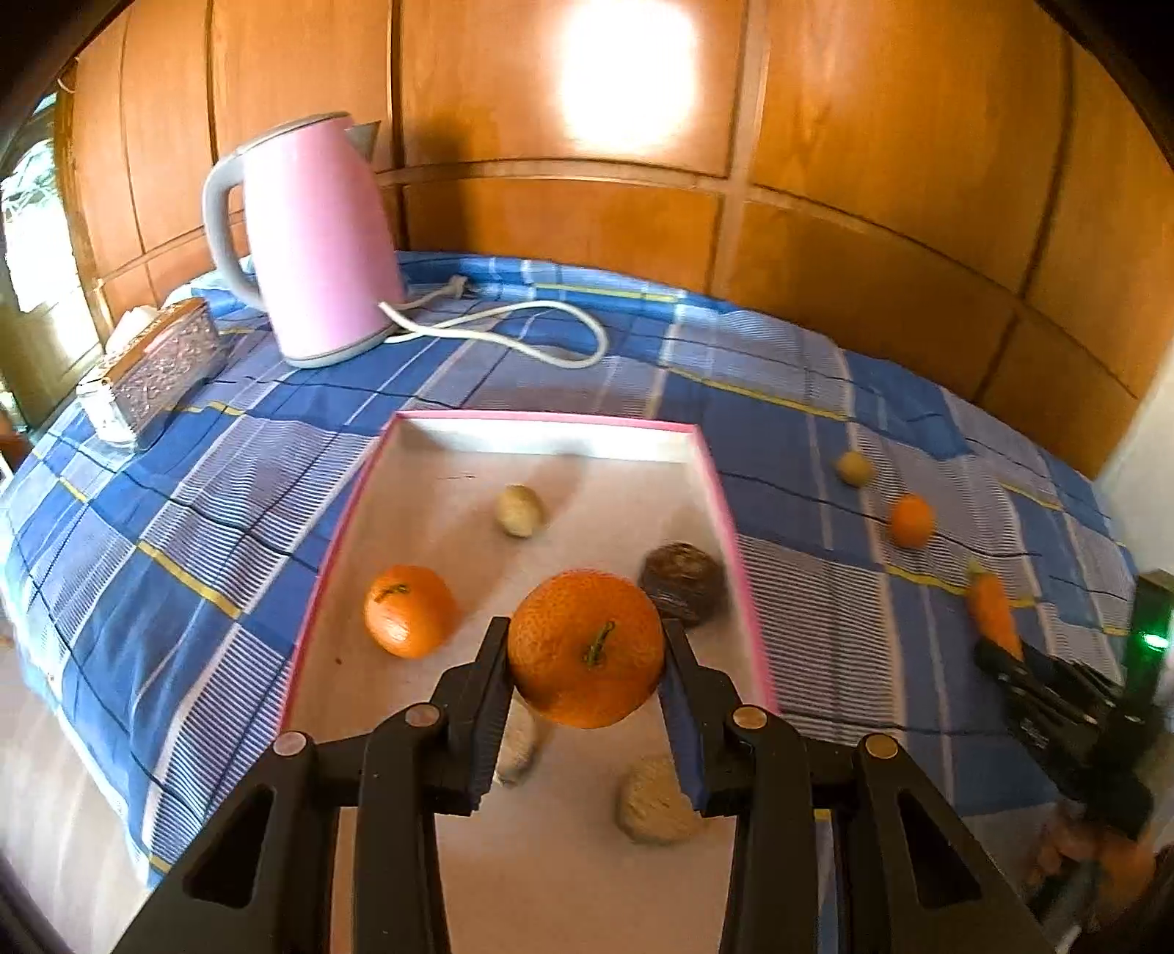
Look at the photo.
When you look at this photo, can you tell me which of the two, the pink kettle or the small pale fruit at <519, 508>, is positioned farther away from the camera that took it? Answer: the pink kettle
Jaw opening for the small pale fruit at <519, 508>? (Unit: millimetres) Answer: 26 millimetres
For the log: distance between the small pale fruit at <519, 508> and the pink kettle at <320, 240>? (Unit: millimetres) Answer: 309 millimetres
